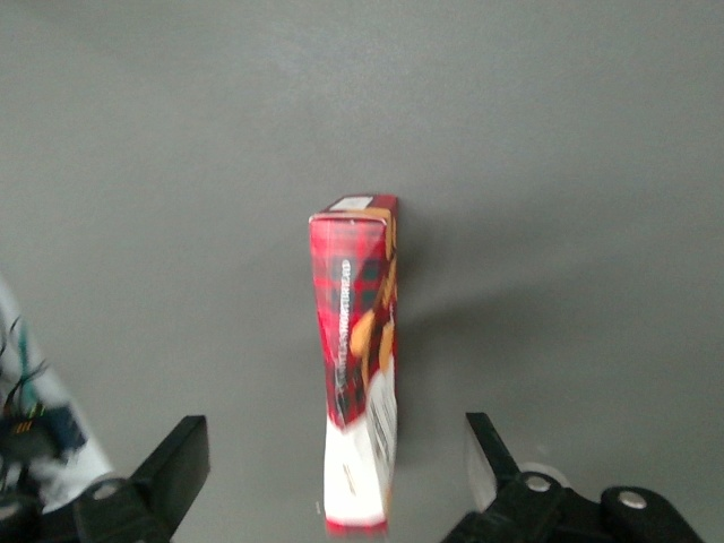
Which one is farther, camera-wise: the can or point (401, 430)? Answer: I can't answer that: there isn't a can in the photo.
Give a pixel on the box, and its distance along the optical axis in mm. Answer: (361, 338), 249 millimeters
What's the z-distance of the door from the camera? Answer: I don't see a door.
